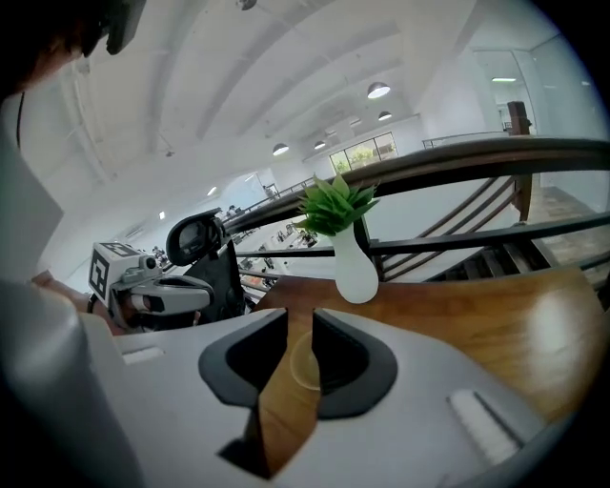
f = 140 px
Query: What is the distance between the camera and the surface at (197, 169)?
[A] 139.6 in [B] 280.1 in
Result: A
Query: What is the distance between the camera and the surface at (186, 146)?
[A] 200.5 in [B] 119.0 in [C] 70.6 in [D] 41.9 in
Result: B
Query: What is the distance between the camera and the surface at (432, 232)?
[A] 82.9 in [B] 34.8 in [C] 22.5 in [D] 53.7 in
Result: D
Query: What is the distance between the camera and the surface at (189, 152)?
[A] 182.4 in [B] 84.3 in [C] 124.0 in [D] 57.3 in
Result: C
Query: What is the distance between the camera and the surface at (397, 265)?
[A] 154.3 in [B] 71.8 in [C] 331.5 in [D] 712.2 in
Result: B
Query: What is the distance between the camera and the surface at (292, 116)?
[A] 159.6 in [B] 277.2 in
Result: A
